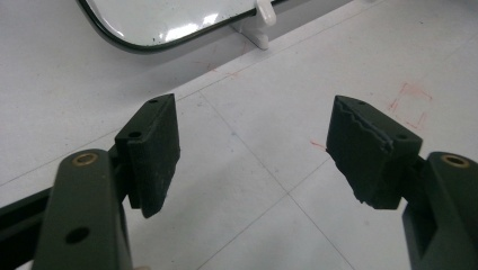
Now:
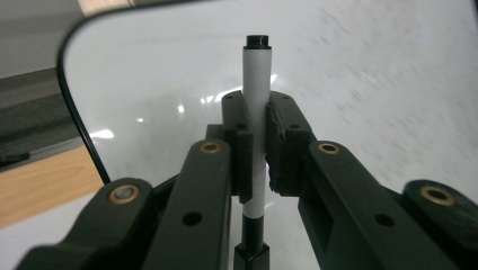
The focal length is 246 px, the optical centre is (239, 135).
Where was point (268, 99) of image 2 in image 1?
on the gripper
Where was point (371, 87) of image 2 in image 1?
out of view
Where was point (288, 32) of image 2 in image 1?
out of view
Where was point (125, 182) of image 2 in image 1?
on the gripper
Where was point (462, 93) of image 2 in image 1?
out of view
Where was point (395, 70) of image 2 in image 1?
out of view
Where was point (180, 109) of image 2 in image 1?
out of view
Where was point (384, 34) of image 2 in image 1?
out of view
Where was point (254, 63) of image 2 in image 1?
out of view
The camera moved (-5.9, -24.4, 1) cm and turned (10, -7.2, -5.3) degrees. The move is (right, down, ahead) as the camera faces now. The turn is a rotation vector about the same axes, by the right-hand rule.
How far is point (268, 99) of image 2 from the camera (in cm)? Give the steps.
In image 1: it moves with the camera, so can't triangulate
Estimated depth ≈ 10.5 cm
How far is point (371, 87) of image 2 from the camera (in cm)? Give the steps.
In image 1: out of view, so can't triangulate
Estimated depth ≈ 19.7 cm
